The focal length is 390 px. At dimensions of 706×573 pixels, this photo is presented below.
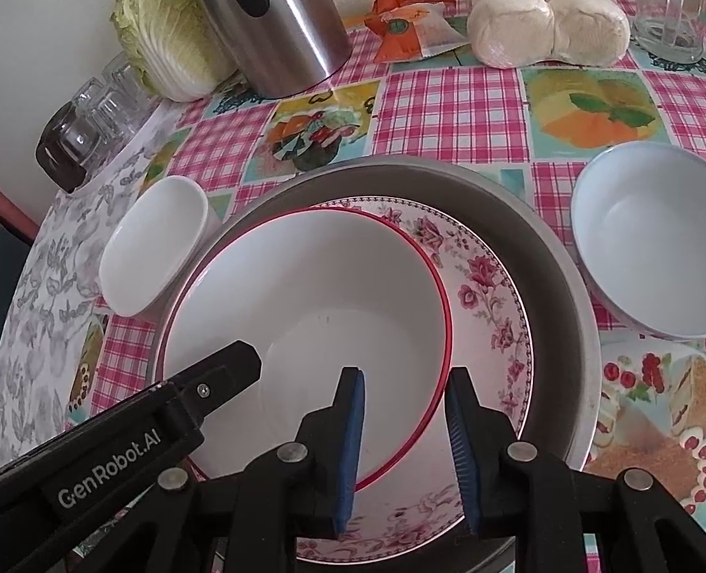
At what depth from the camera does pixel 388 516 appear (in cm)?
14.9

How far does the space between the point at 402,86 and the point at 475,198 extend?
0.201 metres

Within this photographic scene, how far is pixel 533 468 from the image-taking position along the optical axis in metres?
0.067

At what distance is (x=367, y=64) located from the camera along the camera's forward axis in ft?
1.208

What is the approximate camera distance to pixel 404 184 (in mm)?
205

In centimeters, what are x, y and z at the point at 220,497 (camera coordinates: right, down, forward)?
(-2.9, 4.5, 7.1)

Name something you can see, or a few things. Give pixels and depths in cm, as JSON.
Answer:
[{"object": "white red-rimmed bowl", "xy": [304, 312], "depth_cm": 18.9}, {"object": "round metal tray", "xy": [564, 287], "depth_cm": 14.6}, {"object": "floral-edged plate", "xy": [489, 287], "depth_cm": 16.9}]

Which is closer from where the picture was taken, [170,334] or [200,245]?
[170,334]

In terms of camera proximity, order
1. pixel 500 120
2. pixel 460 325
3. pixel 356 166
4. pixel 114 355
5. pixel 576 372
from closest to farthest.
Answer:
pixel 576 372, pixel 460 325, pixel 356 166, pixel 500 120, pixel 114 355

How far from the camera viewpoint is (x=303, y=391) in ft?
0.601

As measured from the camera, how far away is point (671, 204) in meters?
0.161

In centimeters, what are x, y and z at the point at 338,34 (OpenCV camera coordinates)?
(-2.3, -27.4, 36.2)

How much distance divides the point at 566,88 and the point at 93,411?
51.7 cm

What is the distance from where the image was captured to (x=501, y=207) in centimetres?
17.5

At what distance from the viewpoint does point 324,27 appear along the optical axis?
343mm

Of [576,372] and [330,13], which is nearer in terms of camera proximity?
[576,372]

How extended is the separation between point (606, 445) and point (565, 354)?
79 mm

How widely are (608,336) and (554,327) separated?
0.075 m
